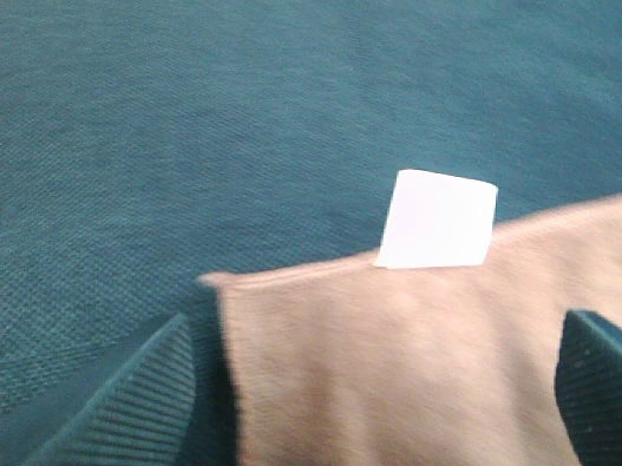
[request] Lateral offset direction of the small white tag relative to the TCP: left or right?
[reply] That's right.
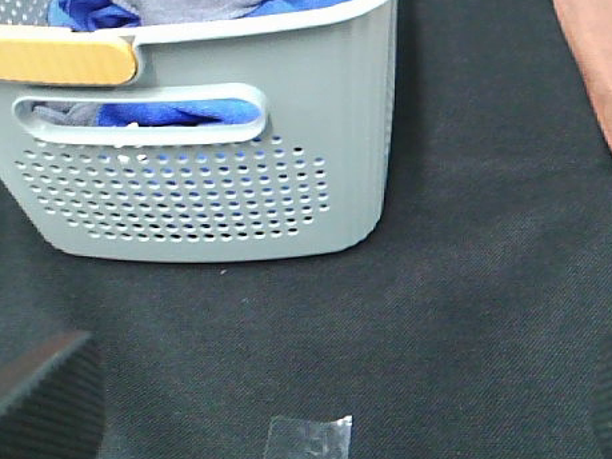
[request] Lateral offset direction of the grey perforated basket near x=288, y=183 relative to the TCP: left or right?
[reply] That's left.
